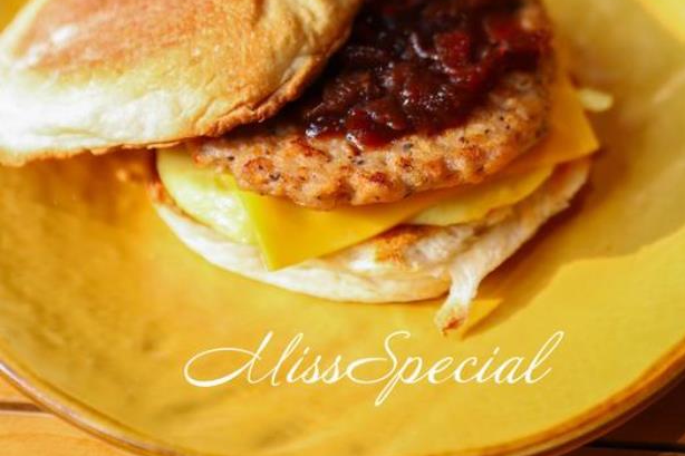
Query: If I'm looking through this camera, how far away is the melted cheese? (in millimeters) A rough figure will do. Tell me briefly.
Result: Close to 456 mm.
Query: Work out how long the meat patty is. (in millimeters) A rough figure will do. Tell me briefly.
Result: around 77 mm
